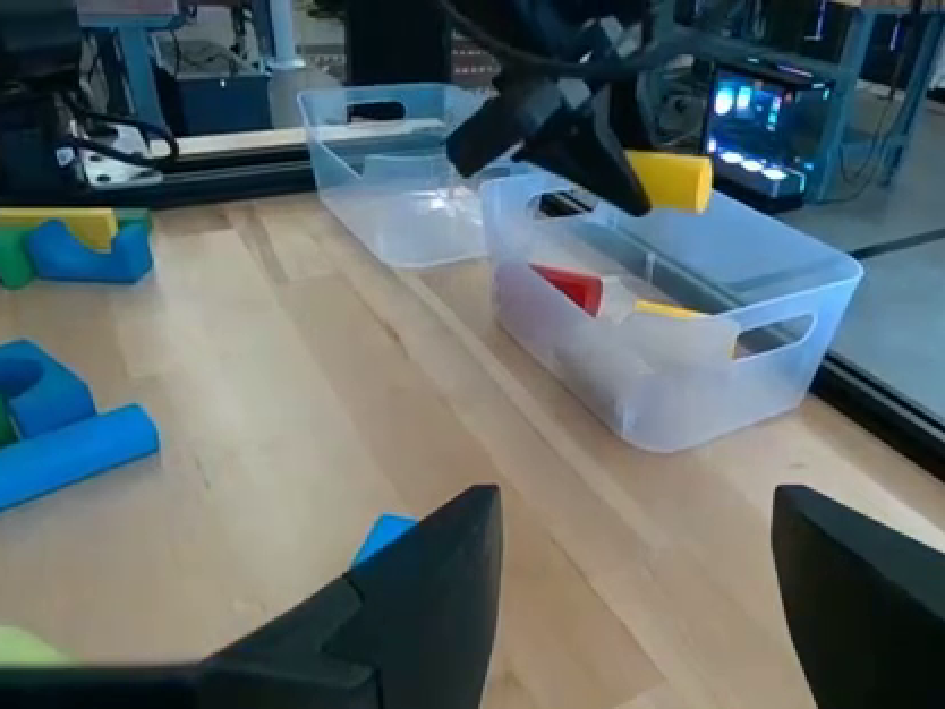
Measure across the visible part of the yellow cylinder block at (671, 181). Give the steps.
True size: about 4.0 cm
Opposite edges: (640, 180), (713, 184)
Size in pixels = sqrt((713 - 640)^2 + (184 - 180)^2) = 73 px
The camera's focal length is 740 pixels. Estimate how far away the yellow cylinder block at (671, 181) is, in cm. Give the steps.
Depth = focal length * true size / size in pixels = 740 * 4.0 / 73 = 40.5 cm
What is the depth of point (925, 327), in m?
2.491
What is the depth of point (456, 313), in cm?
48.0
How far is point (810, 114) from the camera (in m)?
3.220
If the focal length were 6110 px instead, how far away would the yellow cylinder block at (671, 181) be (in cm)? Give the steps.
Depth = focal length * true size / size in pixels = 6110 * 4.0 / 73 = 334.8 cm
